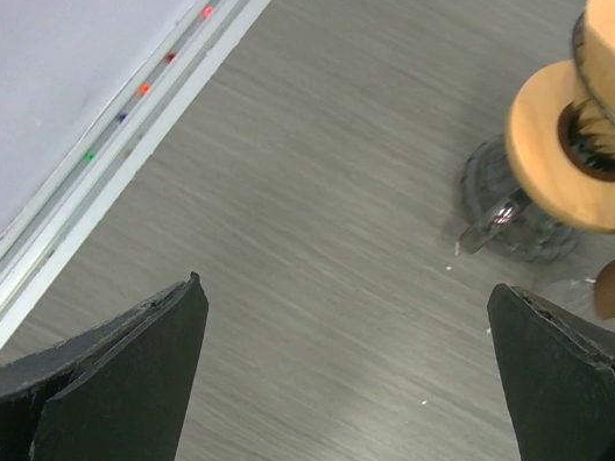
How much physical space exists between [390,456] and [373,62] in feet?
1.05

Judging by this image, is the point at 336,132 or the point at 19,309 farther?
the point at 336,132

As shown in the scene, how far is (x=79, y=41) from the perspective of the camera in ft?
1.22

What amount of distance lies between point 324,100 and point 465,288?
0.19m

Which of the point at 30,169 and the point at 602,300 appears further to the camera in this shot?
the point at 30,169

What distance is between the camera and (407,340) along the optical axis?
361 millimetres

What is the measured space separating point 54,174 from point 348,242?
0.760 feet

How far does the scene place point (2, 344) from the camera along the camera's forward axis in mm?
358

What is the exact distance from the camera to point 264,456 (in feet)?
1.09

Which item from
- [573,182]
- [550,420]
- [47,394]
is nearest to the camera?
[47,394]

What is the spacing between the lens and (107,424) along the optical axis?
9.4 cm

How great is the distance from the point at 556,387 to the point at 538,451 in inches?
0.80

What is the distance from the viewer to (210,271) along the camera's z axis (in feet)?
1.22

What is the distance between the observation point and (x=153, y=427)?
114mm

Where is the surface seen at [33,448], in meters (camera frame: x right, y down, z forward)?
(-0.038, 0.030, 0.074)

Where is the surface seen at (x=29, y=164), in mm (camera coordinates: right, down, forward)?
(-202, -48, 392)

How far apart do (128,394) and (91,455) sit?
0.049ft

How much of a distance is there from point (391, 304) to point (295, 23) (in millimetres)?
261

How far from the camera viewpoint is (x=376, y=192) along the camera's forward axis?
399 millimetres

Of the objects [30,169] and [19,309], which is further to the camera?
[30,169]

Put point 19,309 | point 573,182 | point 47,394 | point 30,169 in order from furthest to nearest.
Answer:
point 30,169, point 19,309, point 573,182, point 47,394

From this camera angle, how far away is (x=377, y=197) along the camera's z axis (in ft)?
1.30

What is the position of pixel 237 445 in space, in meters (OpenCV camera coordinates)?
(-0.045, 0.141, 0.335)
